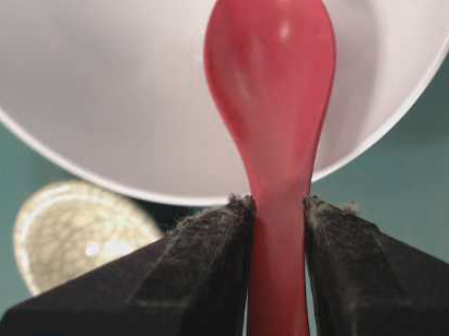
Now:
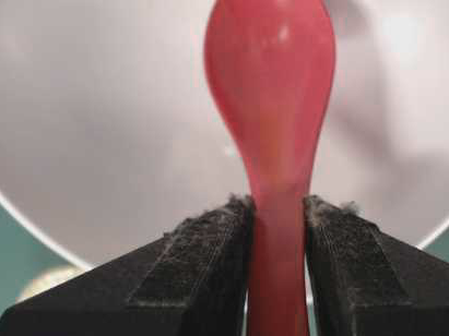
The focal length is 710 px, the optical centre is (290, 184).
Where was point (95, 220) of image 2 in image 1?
[79, 123]
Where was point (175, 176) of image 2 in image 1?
[155, 84]
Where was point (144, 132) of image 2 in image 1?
[125, 43]
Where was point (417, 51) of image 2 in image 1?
out of view
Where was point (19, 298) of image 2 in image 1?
[20, 212]
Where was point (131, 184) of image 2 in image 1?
[113, 92]
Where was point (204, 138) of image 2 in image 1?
[183, 48]
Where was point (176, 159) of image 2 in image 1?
[156, 69]
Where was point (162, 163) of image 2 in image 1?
[142, 72]
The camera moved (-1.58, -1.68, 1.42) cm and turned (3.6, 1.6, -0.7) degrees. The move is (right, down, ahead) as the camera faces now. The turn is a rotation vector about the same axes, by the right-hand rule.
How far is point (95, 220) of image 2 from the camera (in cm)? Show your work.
Same point in image 1: (79, 123)
Lens distortion: small
With the camera's turn undone = (79, 123) rotated by (-3.6, -1.6, 0.7) degrees = (59, 165)
Parallax in y = 165 - 220 = -55 px
Pixels from centre = 165 - 184 = -19 px
Depth = (focal length * move down - pixels from centre * move ahead) / parallax = (710 * (-1.68) - (-19) * 1.42) / (-55) = (-1192.8 - (-26.98)) / (-55) = -1165.82 / (-55) = 21.2 cm
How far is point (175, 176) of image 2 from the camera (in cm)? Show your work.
Same point in image 1: (155, 84)
Lens distortion: small
With the camera's turn undone = (155, 84) rotated by (-3.6, -1.6, 0.7) degrees = (136, 127)
Parallax in y = 127 - 176 = -49 px
Pixels from centre = 127 - 184 = -57 px
Depth = (focal length * move down - pixels from centre * move ahead) / parallax = (710 * (-1.68) - (-57) * 1.42) / (-49) = (-1192.8 - (-80.94)) / (-49) = -1111.86 / (-49) = 22.7 cm
